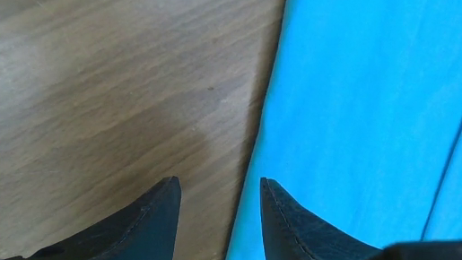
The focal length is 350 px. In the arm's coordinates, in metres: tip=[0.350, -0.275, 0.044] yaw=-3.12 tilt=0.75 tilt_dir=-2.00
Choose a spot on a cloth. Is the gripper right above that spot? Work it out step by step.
Cloth: at (388, 131)
Spot straight below the gripper: (200, 166)
Offset right in the picture ~ 0.121 m
Offset up in the picture ~ 0.008 m
Picture right, in the arm's axes = (cos(yaw), sin(yaw)) = (cos(-3.12), sin(-3.12)) = (-1.000, -0.022)
Picture up, in the arm's axes = (-sin(yaw), cos(yaw)) = (0.022, -1.000)
Move = offset right * picture right + offset up * picture up = 0.121 * (-1.000, -0.022) + 0.008 * (0.022, -1.000) = (-0.121, -0.011) m
New position = tip + move = (0.350, -0.275) + (-0.121, -0.011) = (0.229, -0.286) m
Length of the move = sqrt((-0.121)**2 + (-0.011)**2) = 0.121 m
Lined up (within 0.02 m)? 0.121 >= 0.02, so no
